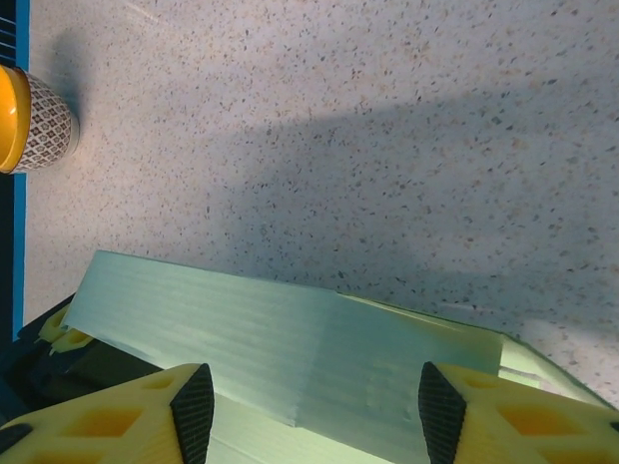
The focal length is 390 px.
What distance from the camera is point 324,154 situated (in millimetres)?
259

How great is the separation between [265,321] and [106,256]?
111mm

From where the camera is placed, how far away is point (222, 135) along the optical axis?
1.039ft

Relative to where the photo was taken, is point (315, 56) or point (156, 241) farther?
point (156, 241)

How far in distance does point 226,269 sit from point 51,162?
0.28 meters

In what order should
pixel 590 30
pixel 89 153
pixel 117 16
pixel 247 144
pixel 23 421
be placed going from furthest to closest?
pixel 89 153 > pixel 117 16 > pixel 247 144 > pixel 590 30 > pixel 23 421

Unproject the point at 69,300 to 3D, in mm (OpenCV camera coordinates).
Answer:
(-130, 37, 210)

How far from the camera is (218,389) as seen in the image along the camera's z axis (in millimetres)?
116

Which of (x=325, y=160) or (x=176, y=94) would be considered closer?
(x=325, y=160)

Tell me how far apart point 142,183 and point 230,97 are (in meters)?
0.14

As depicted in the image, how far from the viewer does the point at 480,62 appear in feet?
0.67

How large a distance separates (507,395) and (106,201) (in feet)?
1.44

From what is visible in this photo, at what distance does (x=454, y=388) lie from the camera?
0.07m

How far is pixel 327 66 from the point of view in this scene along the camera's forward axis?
0.26 m

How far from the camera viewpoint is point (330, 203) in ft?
0.84

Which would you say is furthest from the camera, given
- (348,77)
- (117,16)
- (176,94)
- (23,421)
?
(117,16)

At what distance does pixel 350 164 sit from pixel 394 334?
16.1cm

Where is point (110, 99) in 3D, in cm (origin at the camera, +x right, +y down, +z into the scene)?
(-21.4, -14.3, 42.0)

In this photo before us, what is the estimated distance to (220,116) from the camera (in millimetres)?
319

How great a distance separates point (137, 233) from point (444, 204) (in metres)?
0.30

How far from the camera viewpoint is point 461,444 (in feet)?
0.23

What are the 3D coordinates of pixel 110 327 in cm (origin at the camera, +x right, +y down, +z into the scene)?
(-8.3, 4.0, 16.1)
